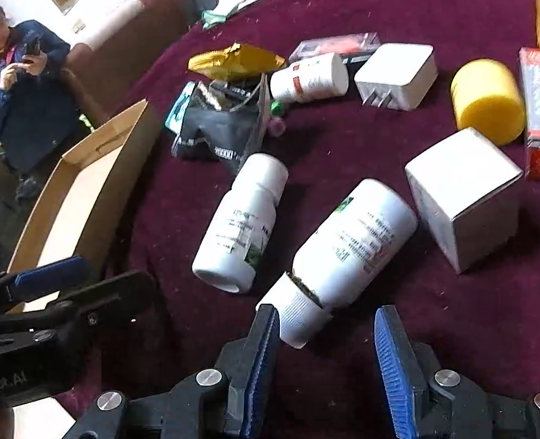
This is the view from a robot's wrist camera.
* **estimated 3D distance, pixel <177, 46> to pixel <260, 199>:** 0.577 metres
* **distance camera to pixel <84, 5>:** 1.821 metres
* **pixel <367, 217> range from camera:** 0.124 metres
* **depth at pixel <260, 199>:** 0.179 metres
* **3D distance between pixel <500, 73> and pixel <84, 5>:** 2.700 metres
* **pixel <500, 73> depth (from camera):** 0.132 metres
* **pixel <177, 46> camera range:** 0.606 metres
